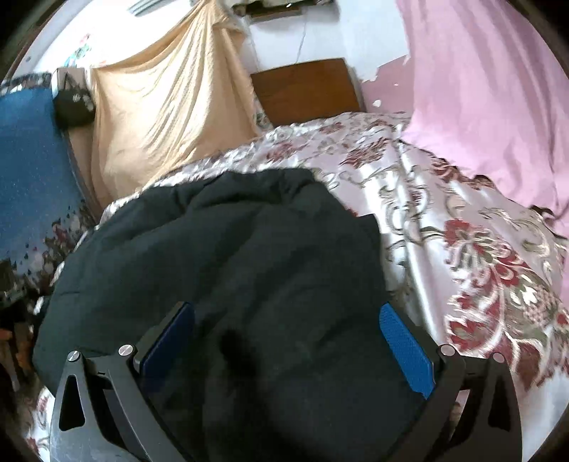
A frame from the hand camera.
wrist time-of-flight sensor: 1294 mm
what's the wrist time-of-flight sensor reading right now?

it's reading 1294 mm.

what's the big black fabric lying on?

a floral patterned sheet

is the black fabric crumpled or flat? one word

crumpled

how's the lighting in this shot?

it's bright, with the top of the background looking washed out.

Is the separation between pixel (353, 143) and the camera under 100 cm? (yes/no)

yes

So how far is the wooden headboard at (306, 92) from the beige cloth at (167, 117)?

~94.1 cm

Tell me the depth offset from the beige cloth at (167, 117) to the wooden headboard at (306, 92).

~25.3 cm

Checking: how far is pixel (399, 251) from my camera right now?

~19.8 cm

